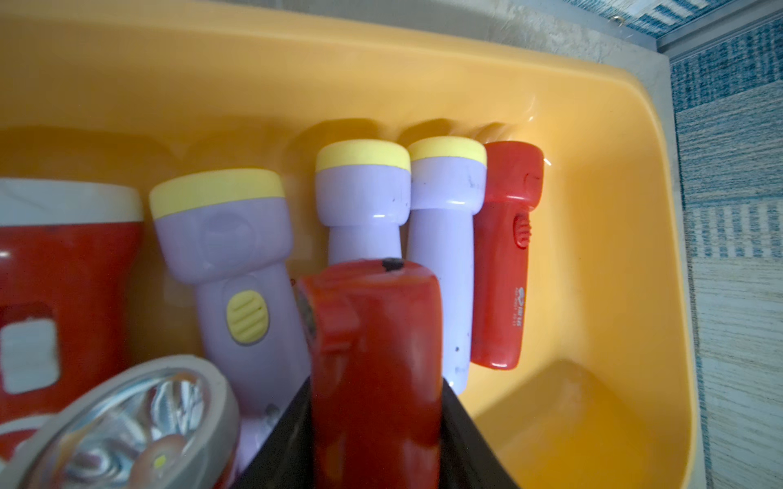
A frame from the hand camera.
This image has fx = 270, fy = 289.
Input: What is the depth gap between the gripper fingertips and the red flashlight at (x=515, y=160), along the approach direction only? (in cm) Reply in plain English.
Output: Ignoring sideways offset, the red flashlight at (x=515, y=160) is ahead of the fingertips along the gripper's pointing direction by 8.8 cm.
Input: how far should the hand go to the side and up or down to be in front of the red flashlight at (x=515, y=160)
(in cm) Reply in plain English.
Output: The in-plane displacement between the gripper axis and the red flashlight at (x=515, y=160) amounts to 7.3 cm to the right and 5.6 cm up.
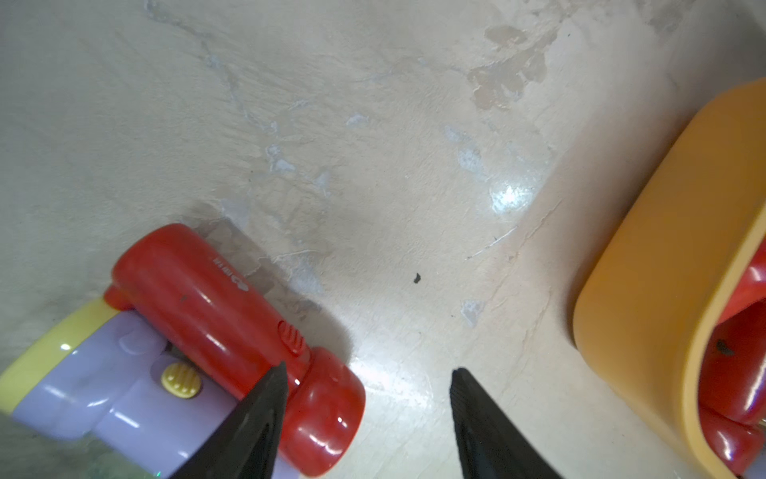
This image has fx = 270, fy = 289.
Input: What is the depth gap between the gripper fingertips and the shallow yellow-orange plastic tray at (x=658, y=290), along the approach direction only? (in cm) Reply in plain English.
Output: Ignoring sideways offset, the shallow yellow-orange plastic tray at (x=658, y=290) is ahead of the fingertips along the gripper's pointing direction by 4.7 cm.
Input: how far should the hand go to the side and up or down to be in front of the shallow yellow-orange plastic tray at (x=658, y=290)
(in cm) Reply in plain English.
Output: The in-plane displacement between the gripper axis and the shallow yellow-orange plastic tray at (x=658, y=290) amounts to 14.7 cm to the right and 0.1 cm up.
